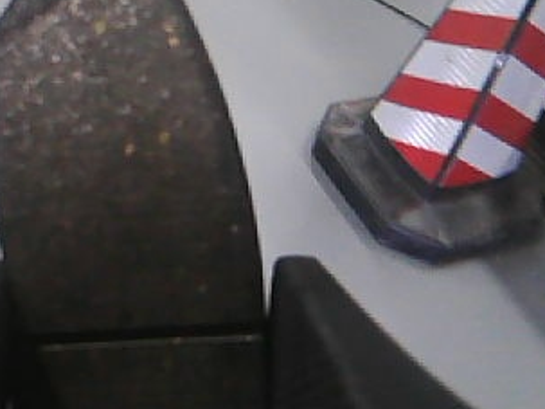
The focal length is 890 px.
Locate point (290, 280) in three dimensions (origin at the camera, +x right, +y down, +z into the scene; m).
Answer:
(0.002, 0.010, 0.119)

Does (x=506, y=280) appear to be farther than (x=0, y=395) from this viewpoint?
Yes

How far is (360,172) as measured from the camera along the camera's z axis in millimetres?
1643

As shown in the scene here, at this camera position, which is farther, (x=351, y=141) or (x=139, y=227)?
(x=351, y=141)

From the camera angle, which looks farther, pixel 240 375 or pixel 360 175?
pixel 360 175

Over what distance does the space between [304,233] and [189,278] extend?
146.1 cm

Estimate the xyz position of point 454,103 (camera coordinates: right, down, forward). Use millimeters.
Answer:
(301, -171, 1536)

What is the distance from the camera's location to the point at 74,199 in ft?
0.38

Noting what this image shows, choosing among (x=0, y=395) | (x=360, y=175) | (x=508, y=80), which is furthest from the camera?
(x=360, y=175)

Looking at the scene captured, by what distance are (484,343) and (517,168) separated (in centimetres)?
38.9

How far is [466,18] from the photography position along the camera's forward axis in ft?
4.89

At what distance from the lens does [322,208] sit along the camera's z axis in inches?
64.44

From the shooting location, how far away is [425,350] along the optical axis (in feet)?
4.88

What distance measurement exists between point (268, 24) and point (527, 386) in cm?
93.0

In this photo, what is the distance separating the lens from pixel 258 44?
192.8 centimetres

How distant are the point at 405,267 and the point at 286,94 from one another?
45.0cm

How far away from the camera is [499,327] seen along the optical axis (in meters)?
1.57

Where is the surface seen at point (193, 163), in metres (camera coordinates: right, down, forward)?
(-0.011, -0.005, 0.120)

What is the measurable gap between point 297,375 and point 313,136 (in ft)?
5.48

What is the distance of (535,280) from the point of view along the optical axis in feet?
5.51

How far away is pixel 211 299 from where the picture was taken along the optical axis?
121mm

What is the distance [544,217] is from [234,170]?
69.15 inches

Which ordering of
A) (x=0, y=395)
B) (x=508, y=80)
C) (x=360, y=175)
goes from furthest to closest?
(x=360, y=175), (x=508, y=80), (x=0, y=395)
